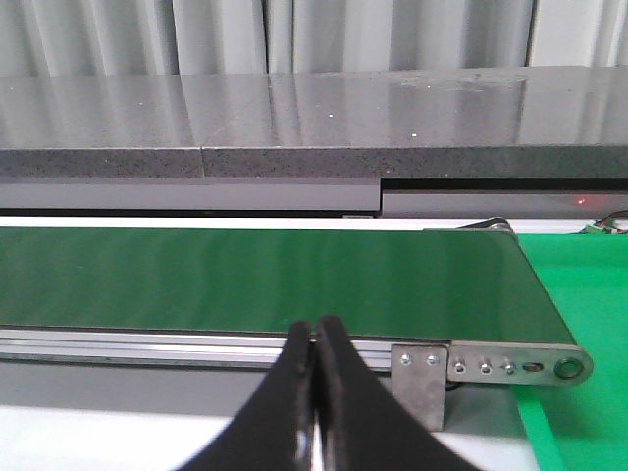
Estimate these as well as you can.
> Need the vertical delta between the gripper's pointing axis and the metal bracket at (x=417, y=365) in tool coordinates.
Down by 11.0 centimetres
> fingertips to the metal bracket at (x=417, y=365), forward component along the tool axis only?
14.3 centimetres
> Which way should the end effector shift to line up with the metal bracket at (x=417, y=365), left or right?
Right
